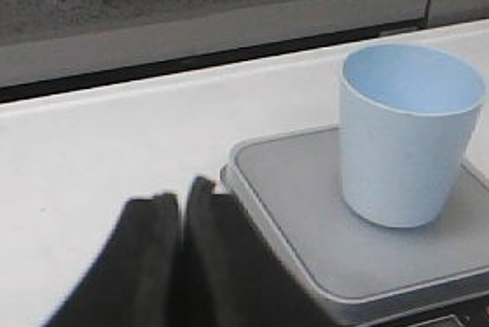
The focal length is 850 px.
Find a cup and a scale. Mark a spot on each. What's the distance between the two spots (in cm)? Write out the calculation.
Cup: pixel (413, 97), depth ~ 49.0 cm
Scale: pixel (460, 301), depth ~ 44.9 cm
Gap across the image ~ 10.5 cm
Depth gap = 49.0 - 44.9 = 4.1 cm
Straight-line distance = sqrt(gap across the image**2 + depth gap**2) = sqrt(10.5**2 + 4.1**2) = 11.3 cm
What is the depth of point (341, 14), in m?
0.74
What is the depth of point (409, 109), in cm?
49.1
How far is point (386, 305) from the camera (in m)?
0.44
